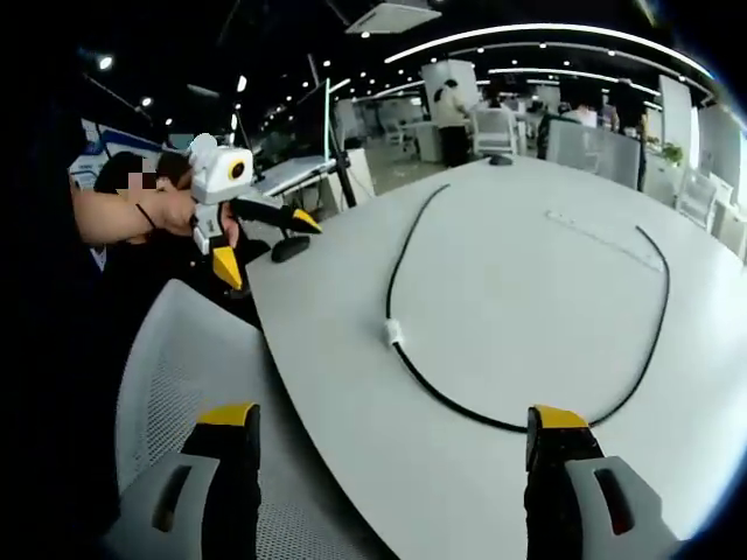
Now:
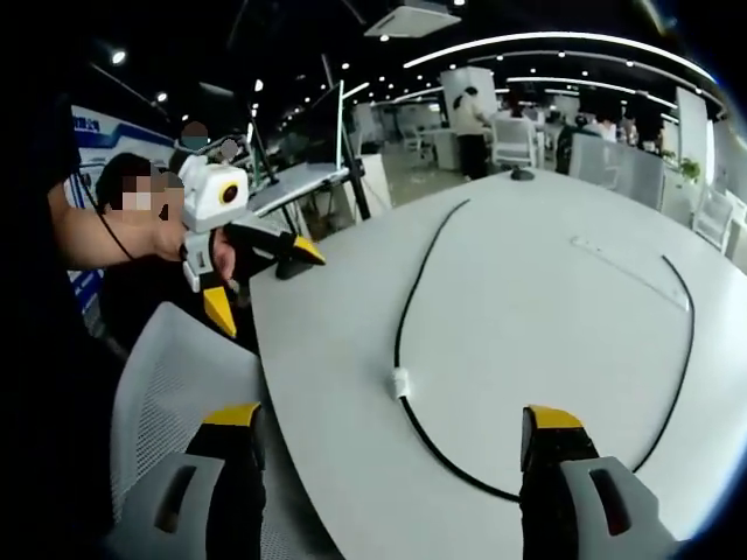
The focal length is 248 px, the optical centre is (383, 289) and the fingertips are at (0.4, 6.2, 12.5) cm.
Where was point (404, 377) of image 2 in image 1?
[396, 327]
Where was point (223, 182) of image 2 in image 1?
[232, 160]
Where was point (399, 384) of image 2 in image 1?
[392, 332]
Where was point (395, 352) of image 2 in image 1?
[386, 310]
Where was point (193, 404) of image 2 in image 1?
[201, 374]
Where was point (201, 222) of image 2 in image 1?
[211, 194]
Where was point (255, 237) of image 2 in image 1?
[258, 210]
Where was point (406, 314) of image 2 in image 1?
[394, 281]
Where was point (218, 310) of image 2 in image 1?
[226, 266]
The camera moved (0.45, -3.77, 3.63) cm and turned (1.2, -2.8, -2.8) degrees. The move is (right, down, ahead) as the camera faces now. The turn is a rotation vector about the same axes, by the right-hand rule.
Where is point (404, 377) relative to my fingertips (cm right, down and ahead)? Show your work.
Match in image 1: (396, 327)
Lens distortion: too large to triangulate
Depth by eye ≈ 24.1 cm
Right of the camera ≈ 2.1 cm
Down from the camera ≈ 8.9 cm
Offset = (right, down, depth) − fingertips = (2.1, 8.9, 24.1) − (0.4, 6.2, 12.5) = (1.7, 2.7, 11.6) cm
Between the fingers? no
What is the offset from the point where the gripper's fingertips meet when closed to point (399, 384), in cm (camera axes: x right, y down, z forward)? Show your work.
Match in image 1: (392, 332)
Lens distortion: too large to triangulate
Depth by eye ≈ 23.5 cm
Right of the camera ≈ 1.6 cm
Down from the camera ≈ 9.5 cm
Offset = (right, down, depth) − fingertips = (1.6, 9.5, 23.5) − (0.4, 6.2, 12.5) = (1.2, 3.3, 11.0) cm
Between the fingers? no
